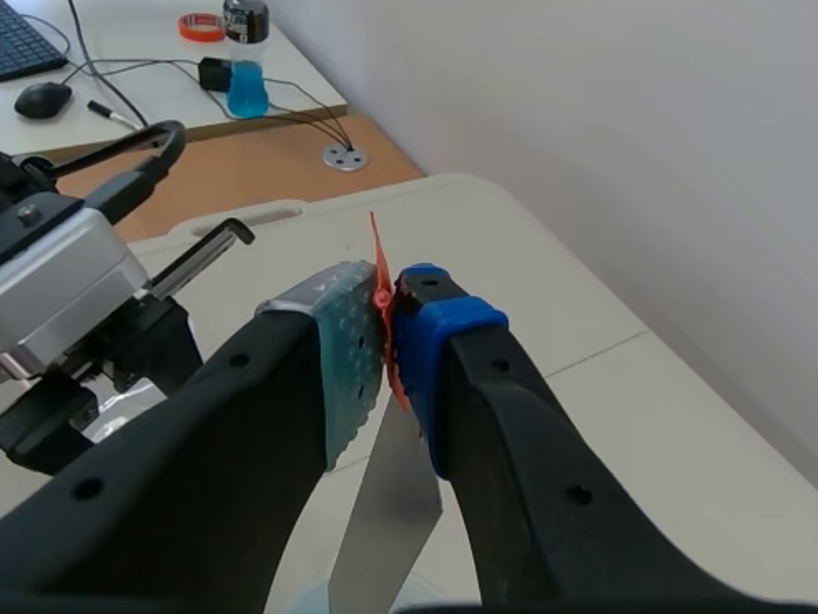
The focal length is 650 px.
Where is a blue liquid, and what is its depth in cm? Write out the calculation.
Pixel: (248, 99)
Edge pixels: (248, 62), (248, 117)
Span in the image = 117 - 62 = 55 px
True span ≈ 8.9 cm
Depth = focal length · true span / span in the image = 650 · 8.9 / 55 = 105.2 cm
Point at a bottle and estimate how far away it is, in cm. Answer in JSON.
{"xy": [245, 10], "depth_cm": 97.7}
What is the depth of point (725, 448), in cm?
50.4
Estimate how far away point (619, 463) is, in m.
0.480
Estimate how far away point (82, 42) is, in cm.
117.4
